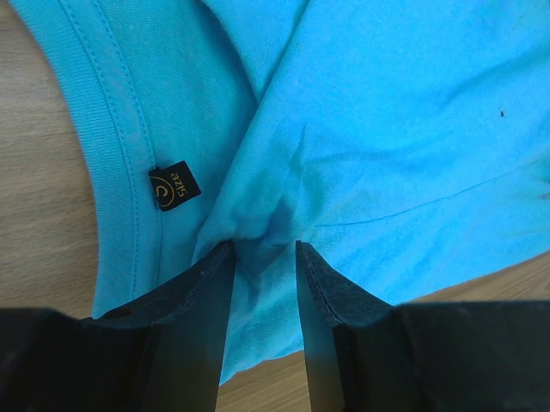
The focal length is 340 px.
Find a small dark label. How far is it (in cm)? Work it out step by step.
Position in the image: (174, 184)
Edges: (155, 192), (193, 176)
Apparent size = √((193 − 155)² + (192 − 176)²) = 41 px
Real size ≈ 1.5 cm
Depth = focal length × real size ÷ apparent size = 340 × 1.5 ÷ 41 = 12.4 cm
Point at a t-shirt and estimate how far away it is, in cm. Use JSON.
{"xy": [375, 132], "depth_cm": 15.3}
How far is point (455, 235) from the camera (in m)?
0.201
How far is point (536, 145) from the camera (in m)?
0.188
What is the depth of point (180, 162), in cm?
11.9
